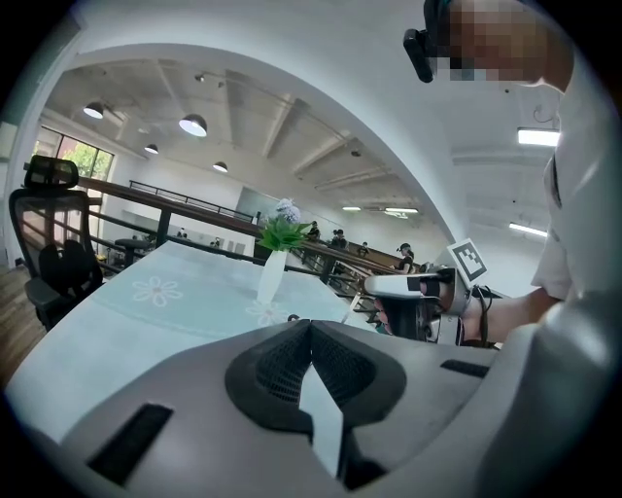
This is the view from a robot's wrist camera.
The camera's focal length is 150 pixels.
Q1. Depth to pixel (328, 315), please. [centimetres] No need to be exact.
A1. Approximately 61 cm.

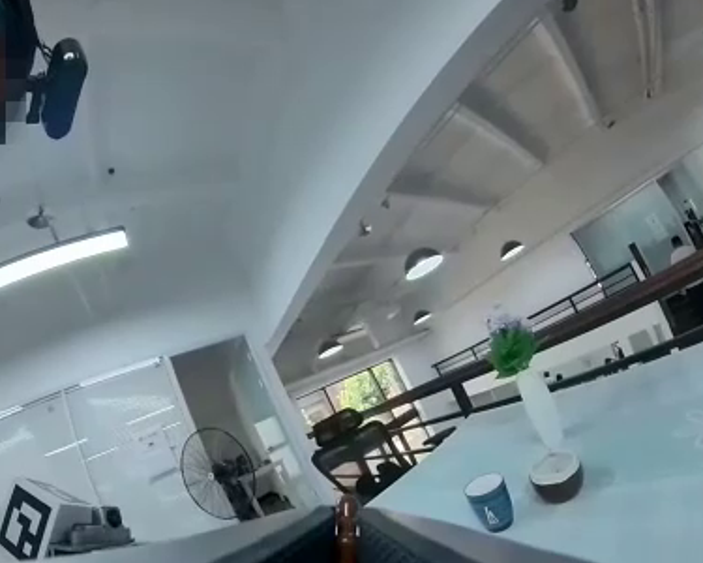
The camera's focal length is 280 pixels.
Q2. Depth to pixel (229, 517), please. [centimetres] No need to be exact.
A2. Approximately 185 cm.

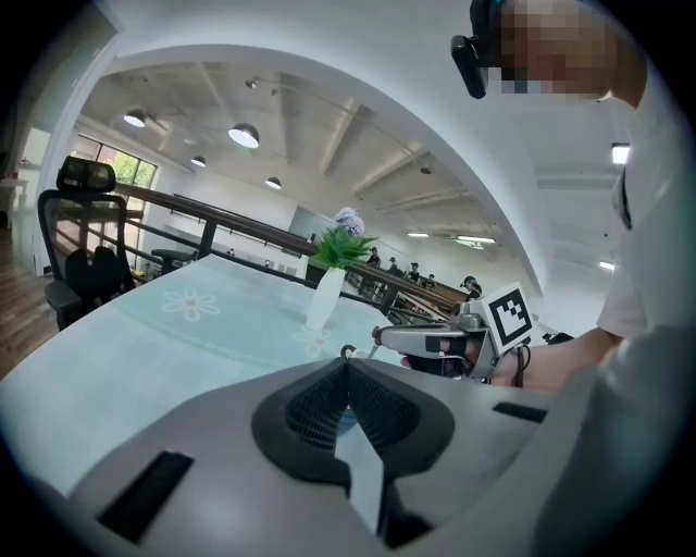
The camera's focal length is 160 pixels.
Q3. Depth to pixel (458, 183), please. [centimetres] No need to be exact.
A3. Approximately 295 cm.

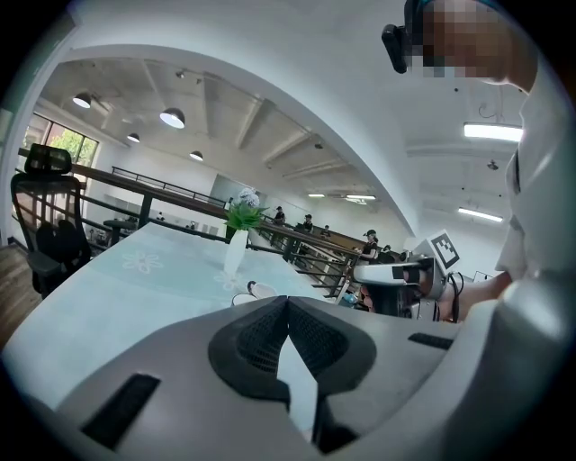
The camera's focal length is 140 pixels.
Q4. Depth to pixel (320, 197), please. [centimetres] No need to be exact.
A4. Approximately 587 cm.

